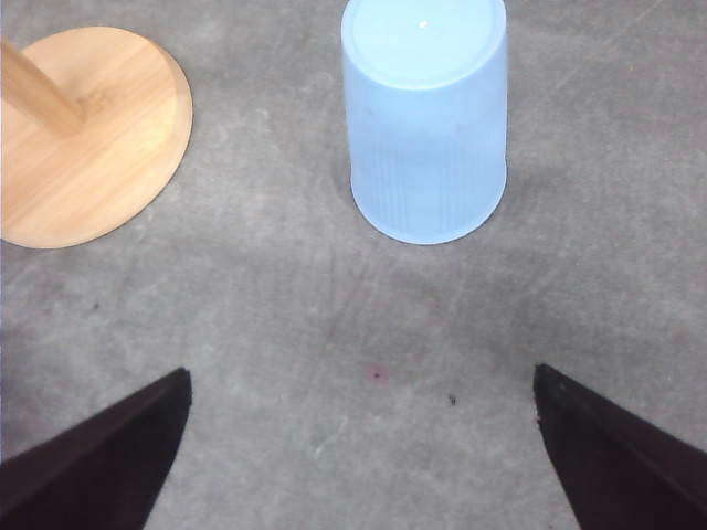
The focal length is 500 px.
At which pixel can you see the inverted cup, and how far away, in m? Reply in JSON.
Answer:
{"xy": [425, 123], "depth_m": 0.180}

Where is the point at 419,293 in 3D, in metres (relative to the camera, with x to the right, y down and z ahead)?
(0.029, 0.015, 0.254)

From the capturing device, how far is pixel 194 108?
0.309 m

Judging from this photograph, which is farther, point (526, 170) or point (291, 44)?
point (291, 44)

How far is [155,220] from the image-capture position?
287mm

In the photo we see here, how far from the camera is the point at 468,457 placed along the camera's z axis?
22.7 centimetres

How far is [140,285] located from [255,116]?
0.119 m

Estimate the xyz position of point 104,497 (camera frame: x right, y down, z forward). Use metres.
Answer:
(-0.045, 0.041, 0.087)

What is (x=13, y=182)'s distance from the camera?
293mm

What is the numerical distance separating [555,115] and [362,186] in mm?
119

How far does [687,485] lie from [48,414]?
0.283 m

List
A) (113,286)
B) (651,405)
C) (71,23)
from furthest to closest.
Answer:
(71,23)
(113,286)
(651,405)

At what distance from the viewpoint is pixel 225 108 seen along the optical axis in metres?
0.306

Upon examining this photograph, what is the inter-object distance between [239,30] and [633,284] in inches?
10.92

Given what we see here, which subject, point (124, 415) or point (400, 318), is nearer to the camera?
point (124, 415)

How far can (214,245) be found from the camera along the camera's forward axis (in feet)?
0.909

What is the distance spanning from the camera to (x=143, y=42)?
1.038 ft

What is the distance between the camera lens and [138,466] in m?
0.097
